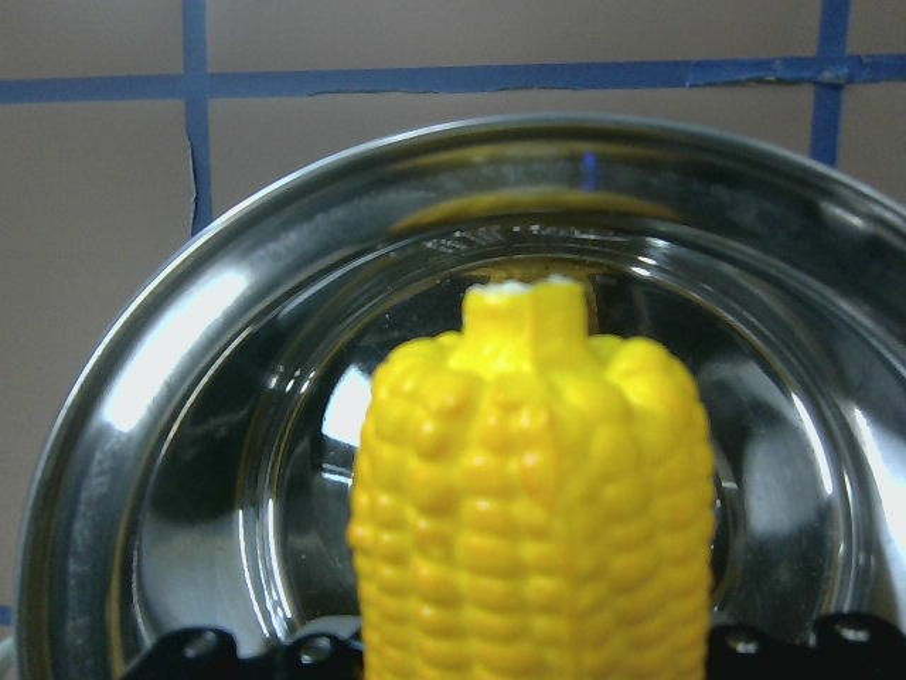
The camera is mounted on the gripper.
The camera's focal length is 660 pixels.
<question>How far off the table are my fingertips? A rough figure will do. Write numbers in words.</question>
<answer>eleven centimetres</answer>
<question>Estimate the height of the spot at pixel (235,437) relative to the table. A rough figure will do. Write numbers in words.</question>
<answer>eight centimetres</answer>
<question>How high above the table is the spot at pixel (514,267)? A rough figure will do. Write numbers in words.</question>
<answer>six centimetres</answer>
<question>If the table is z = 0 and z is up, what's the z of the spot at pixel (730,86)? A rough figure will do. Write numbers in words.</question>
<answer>zero centimetres</answer>
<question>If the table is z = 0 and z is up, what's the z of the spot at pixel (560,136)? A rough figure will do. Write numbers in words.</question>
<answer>thirteen centimetres</answer>
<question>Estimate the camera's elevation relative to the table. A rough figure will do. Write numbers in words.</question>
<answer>twenty-six centimetres</answer>
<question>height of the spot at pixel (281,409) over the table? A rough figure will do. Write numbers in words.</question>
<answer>six centimetres</answer>
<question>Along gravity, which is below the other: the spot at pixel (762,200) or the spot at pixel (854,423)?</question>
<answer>the spot at pixel (854,423)</answer>
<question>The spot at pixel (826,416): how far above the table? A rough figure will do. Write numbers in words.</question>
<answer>seven centimetres</answer>
